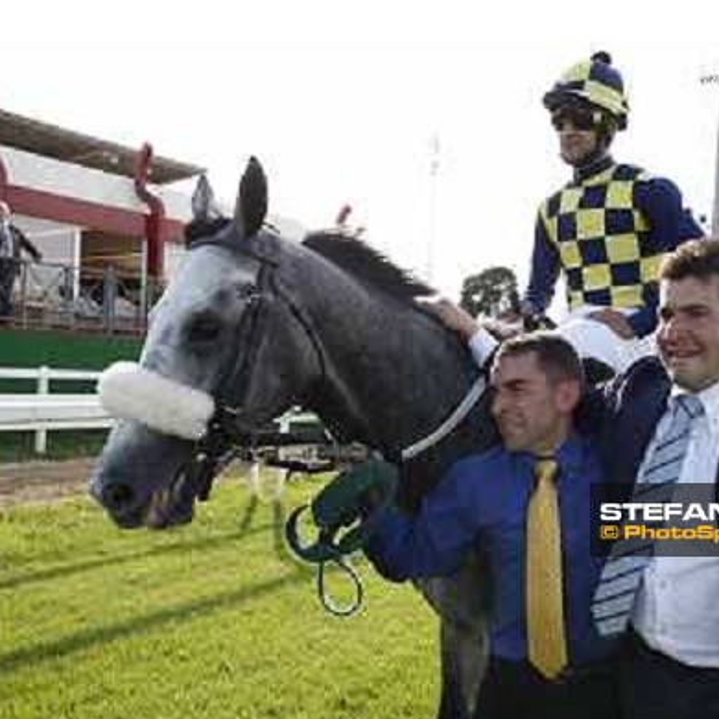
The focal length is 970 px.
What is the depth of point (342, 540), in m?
1.54
